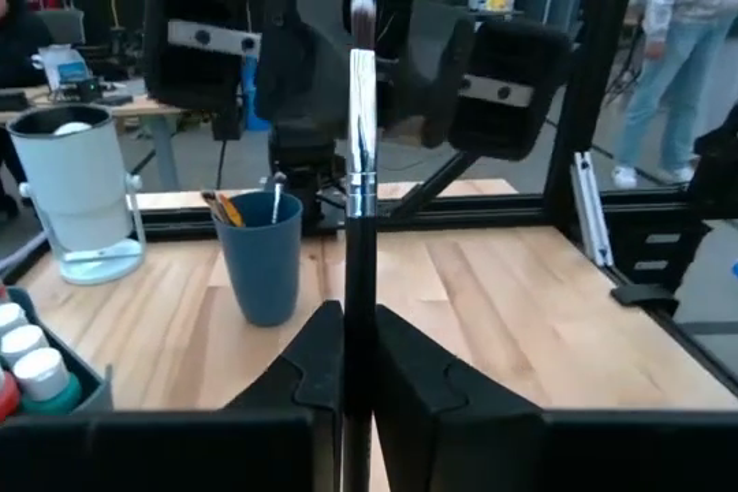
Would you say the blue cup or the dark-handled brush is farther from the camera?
The blue cup sits farther back.
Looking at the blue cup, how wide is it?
About 7.4 cm.
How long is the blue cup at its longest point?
About 13.9 cm, I think.
